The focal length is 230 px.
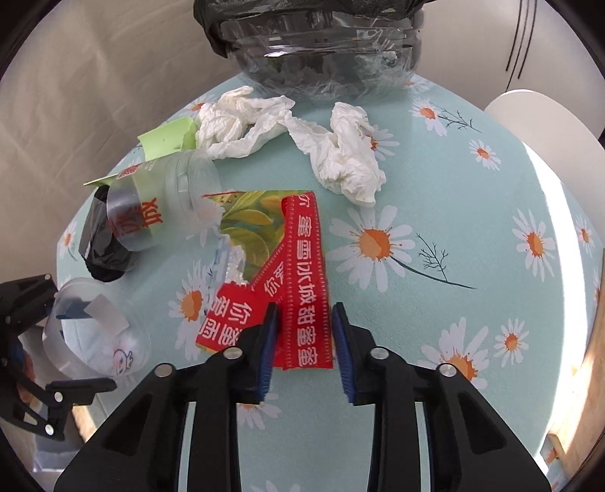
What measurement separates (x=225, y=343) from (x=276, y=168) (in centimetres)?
13.9

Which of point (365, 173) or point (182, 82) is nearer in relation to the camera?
point (365, 173)

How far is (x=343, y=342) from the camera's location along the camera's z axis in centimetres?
8.9

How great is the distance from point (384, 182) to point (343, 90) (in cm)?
11.1

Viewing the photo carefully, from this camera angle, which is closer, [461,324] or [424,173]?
[461,324]

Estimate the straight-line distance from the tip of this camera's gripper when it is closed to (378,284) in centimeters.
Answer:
5.0

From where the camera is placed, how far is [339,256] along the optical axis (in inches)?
5.85

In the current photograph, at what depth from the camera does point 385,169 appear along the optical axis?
0.170 m

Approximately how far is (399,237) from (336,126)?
9.0 centimetres

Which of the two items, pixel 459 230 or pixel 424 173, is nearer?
pixel 459 230

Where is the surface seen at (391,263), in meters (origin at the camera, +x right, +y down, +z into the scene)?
(0.057, 0.008, 0.141)

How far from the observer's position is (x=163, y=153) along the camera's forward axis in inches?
8.26

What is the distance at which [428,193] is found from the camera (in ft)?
0.512

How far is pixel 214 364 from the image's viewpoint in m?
0.070

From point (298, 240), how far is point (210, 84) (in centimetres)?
55.6

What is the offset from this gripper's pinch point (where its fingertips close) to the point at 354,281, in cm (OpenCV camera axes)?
(3.1, -1.9, 1.2)

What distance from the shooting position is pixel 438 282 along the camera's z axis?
0.431 feet

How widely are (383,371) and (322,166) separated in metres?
0.118

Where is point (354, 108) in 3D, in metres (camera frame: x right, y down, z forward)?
(0.048, -0.131, 0.181)

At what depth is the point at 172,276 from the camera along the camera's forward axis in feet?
0.533

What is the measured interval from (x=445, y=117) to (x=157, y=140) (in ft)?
1.050

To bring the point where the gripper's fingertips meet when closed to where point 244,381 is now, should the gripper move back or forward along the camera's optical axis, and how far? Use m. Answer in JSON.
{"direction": "back", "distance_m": 0.061}

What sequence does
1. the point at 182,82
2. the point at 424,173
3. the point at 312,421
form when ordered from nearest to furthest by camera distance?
the point at 312,421 → the point at 424,173 → the point at 182,82

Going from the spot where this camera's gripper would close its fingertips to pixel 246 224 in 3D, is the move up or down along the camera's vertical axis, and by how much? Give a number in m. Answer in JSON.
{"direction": "up", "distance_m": 0.053}

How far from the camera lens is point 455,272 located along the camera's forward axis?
0.131m

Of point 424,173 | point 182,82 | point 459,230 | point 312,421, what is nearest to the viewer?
point 312,421

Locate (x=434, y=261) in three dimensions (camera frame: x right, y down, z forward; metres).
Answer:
(0.088, 0.006, 0.137)
